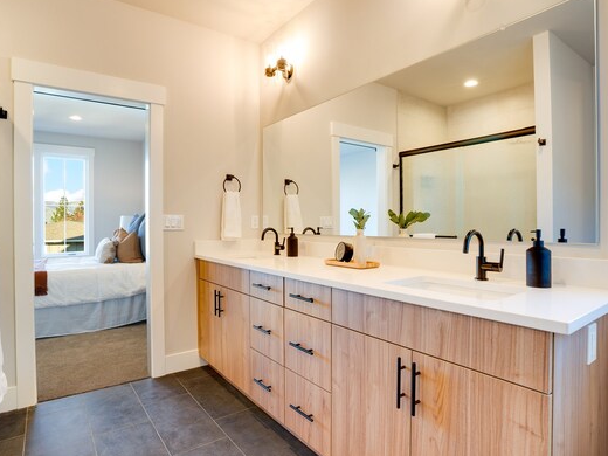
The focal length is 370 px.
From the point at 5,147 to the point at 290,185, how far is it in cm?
181

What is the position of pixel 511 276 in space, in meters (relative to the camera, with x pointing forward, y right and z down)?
(1.55, 0.85, 0.20)

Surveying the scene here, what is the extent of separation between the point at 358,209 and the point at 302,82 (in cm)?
110

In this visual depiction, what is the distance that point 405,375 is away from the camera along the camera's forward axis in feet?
4.14

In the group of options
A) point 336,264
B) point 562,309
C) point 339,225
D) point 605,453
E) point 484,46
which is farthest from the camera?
point 339,225

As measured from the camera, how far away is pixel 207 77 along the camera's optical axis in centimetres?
285

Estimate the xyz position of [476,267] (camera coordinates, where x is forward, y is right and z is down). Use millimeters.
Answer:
(1596, 733, 166)

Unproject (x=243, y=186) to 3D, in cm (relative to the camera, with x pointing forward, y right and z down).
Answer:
(304, -51, -35)

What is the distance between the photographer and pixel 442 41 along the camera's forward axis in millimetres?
1781

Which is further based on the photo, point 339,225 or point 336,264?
point 339,225

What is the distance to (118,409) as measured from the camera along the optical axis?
2.16m

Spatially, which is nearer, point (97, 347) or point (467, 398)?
point (467, 398)

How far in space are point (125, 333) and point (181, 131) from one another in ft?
7.07

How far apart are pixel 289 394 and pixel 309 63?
2.14m

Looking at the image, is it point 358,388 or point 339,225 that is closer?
point 358,388

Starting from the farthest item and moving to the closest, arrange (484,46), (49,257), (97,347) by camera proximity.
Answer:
(49,257), (97,347), (484,46)

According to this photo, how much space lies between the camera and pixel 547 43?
147 cm

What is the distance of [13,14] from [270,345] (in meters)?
2.45

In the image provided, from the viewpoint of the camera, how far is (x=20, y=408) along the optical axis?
2.15m

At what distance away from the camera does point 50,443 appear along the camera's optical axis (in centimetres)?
182

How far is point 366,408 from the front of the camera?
1399 millimetres

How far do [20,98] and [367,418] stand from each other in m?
2.56

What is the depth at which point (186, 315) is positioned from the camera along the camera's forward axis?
2.76 meters
